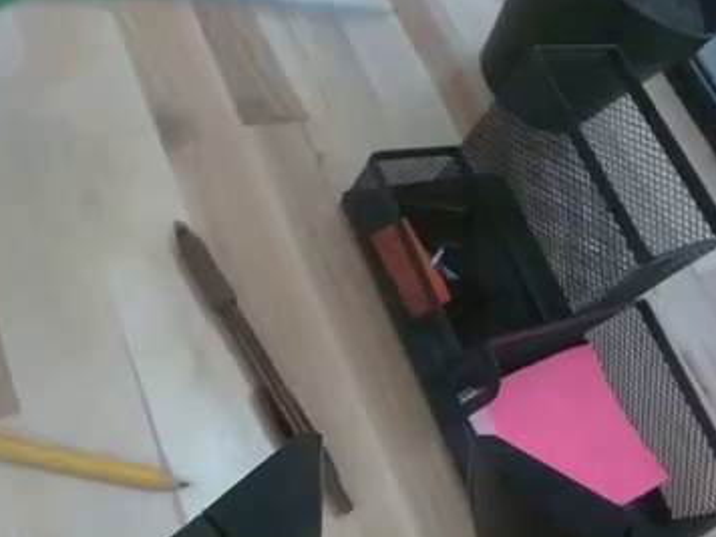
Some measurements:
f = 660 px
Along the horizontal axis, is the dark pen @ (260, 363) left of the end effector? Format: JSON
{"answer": true}
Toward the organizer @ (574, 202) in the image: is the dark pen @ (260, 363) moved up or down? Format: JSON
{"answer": "up"}
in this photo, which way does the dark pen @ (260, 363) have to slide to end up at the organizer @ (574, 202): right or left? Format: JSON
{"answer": "right"}
